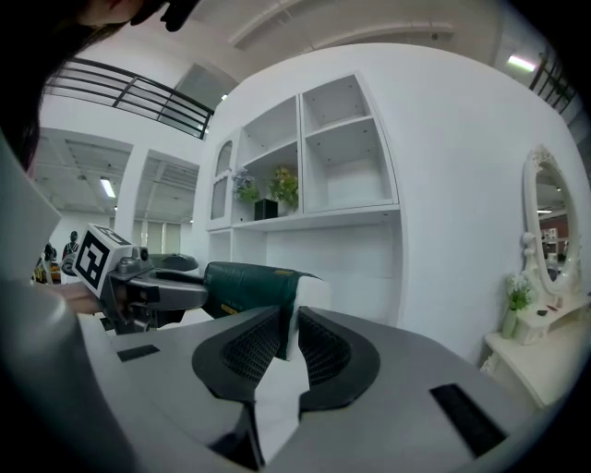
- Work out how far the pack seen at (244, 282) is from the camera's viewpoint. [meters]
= 0.122
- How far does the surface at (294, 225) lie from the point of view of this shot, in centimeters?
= 63.3
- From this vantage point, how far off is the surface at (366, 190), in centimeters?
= 57.5
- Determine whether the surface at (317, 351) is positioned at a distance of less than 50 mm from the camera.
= No
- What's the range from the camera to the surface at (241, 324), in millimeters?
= 73
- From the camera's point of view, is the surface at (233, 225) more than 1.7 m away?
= No
